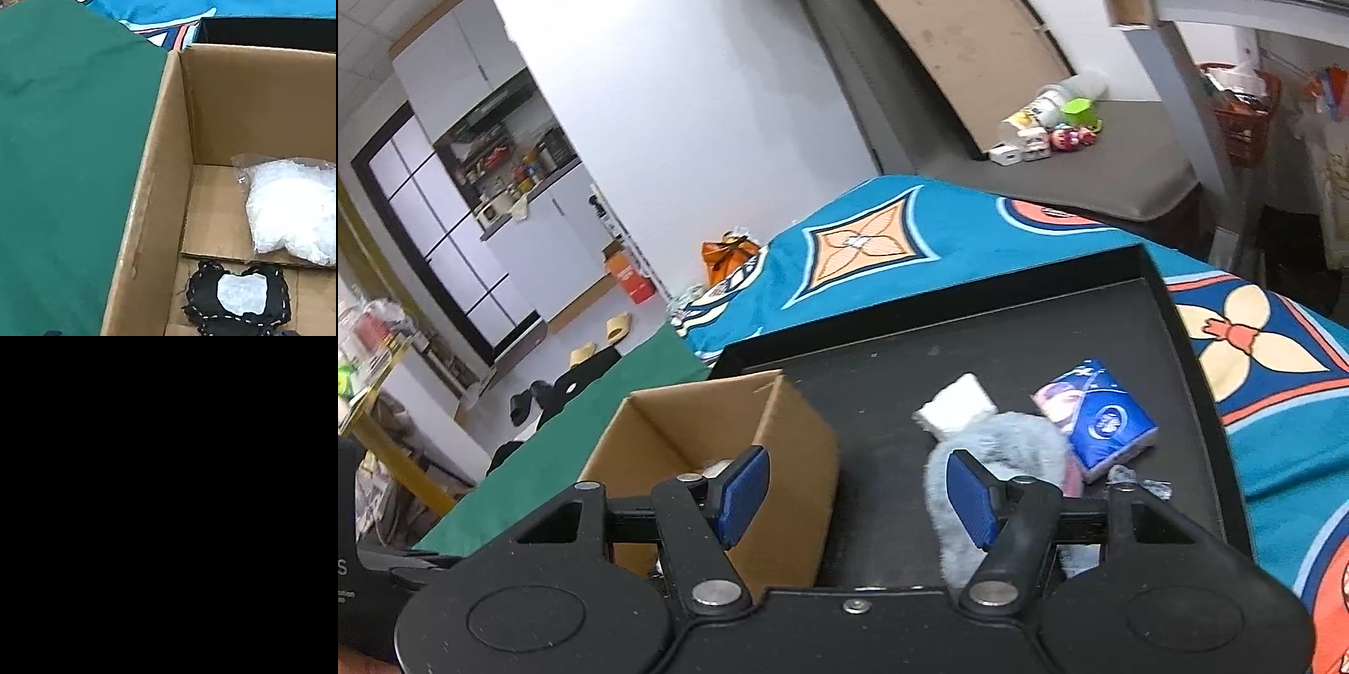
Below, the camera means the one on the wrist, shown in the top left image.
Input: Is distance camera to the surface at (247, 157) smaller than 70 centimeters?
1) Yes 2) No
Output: 1)
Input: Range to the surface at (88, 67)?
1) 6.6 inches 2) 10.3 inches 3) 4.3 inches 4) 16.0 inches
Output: 4)
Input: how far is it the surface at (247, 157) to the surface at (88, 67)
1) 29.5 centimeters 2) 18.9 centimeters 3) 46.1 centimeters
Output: 2)
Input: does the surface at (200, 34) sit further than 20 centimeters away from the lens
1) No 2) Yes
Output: 2)
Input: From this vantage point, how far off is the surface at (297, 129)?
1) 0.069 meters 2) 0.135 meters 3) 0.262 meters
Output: 3)
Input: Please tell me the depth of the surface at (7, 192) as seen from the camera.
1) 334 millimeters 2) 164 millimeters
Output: 1)
